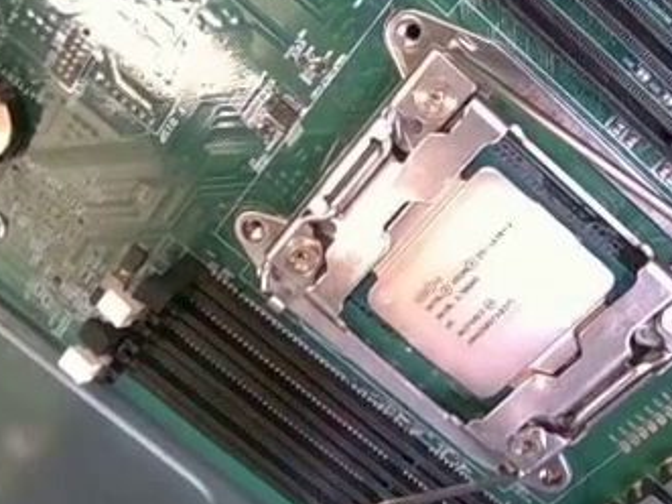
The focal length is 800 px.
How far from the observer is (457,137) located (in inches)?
6.50

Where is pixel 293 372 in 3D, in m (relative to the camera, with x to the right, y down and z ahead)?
(-0.011, 0.030, 0.197)

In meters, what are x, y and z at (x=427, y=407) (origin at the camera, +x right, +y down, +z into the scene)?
(0.023, 0.038, 0.194)

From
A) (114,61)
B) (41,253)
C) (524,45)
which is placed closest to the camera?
(524,45)

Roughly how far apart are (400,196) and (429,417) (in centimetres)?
5.9

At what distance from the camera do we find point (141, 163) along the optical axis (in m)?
0.191

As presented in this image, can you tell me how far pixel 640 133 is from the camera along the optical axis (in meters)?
0.162

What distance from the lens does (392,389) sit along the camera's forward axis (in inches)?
7.67

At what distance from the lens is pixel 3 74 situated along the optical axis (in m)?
0.192

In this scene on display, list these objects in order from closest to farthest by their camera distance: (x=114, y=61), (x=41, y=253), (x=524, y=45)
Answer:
1. (x=524, y=45)
2. (x=114, y=61)
3. (x=41, y=253)

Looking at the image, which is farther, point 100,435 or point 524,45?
point 100,435

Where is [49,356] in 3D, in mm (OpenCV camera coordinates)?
(-76, 28, 212)

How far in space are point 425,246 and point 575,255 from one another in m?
0.032

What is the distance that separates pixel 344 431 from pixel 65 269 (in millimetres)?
82

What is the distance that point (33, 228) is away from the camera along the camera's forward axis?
20.5 centimetres

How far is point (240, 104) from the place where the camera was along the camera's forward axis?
182 mm

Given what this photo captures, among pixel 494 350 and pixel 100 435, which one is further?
pixel 100 435

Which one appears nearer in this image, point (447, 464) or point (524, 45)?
point (524, 45)

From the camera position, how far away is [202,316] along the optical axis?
19.8cm

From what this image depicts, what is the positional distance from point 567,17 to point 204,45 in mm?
76

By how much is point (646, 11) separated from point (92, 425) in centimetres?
16.0

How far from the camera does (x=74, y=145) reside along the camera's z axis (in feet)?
0.637
